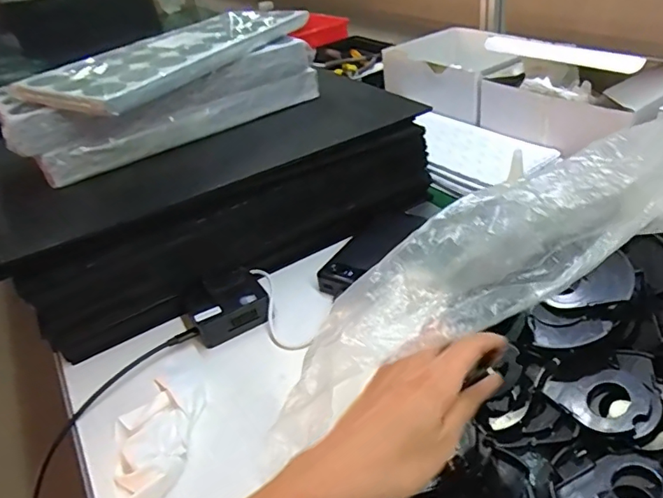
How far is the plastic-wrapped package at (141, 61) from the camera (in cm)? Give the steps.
Opposite edges: (36, 104), (309, 13)
Physical size: about 36.4 cm
Size in pixels = sqrt((309 - 36)^2 + (104 - 13)^2) = 288 px
Focal length: about 500 px
Distance = focal length * physical size / size in pixels = 500 * 36.4 / 288 = 63.2 cm
